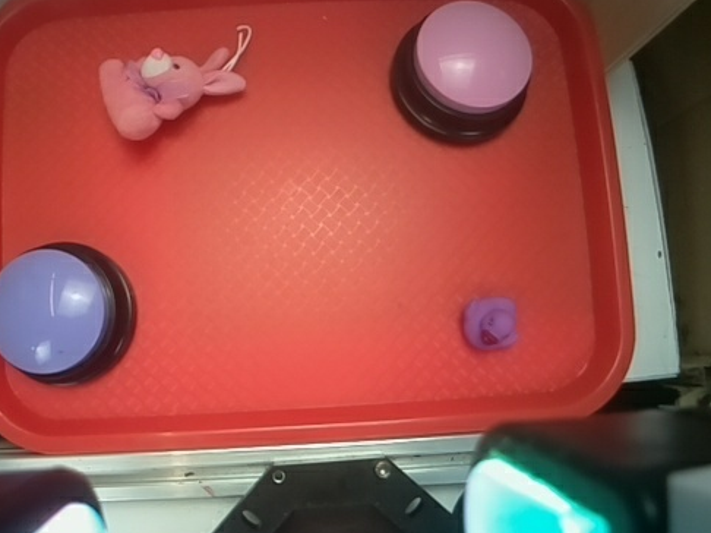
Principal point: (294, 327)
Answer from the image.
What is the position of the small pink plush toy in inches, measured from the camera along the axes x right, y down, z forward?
(-3.0, -5.5, 10.8)

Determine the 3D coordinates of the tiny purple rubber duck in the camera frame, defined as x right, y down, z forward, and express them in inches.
(4.5, -0.1, 11.0)

